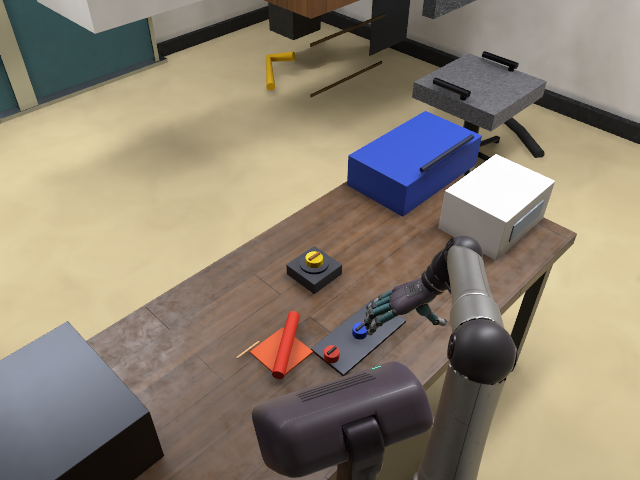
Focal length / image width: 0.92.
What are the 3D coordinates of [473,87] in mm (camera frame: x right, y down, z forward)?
(874, -869, 3374)

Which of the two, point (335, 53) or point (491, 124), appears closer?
point (491, 124)

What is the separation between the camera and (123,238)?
10.692 ft

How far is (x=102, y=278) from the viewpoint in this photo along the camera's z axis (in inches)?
119.17

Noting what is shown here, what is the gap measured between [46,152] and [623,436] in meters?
3.642

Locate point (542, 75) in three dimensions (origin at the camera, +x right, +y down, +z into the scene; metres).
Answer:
(1.633, -1.207, 4.345)

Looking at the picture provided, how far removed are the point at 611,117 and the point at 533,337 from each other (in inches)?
82.47

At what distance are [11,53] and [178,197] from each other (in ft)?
5.465

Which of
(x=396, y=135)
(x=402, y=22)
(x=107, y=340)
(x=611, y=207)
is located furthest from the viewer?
(x=402, y=22)

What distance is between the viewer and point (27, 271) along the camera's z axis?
3.062m

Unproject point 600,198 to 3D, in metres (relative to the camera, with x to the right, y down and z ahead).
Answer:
(1.684, -0.249, 3.556)

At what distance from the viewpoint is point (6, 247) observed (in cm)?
319.8

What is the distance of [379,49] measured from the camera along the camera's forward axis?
4494 mm

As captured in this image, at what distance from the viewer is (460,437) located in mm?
899

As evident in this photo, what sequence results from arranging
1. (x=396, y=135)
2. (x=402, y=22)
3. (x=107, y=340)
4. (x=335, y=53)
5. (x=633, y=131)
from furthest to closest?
1. (x=335, y=53)
2. (x=402, y=22)
3. (x=633, y=131)
4. (x=396, y=135)
5. (x=107, y=340)

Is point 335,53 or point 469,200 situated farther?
point 335,53

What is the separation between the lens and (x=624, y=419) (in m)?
2.436

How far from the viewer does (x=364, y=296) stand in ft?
6.169

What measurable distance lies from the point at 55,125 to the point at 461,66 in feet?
9.118

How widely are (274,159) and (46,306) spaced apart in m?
1.650

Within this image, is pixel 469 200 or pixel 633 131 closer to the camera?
pixel 469 200

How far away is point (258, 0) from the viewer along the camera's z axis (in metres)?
5.482

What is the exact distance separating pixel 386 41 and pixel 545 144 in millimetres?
1430
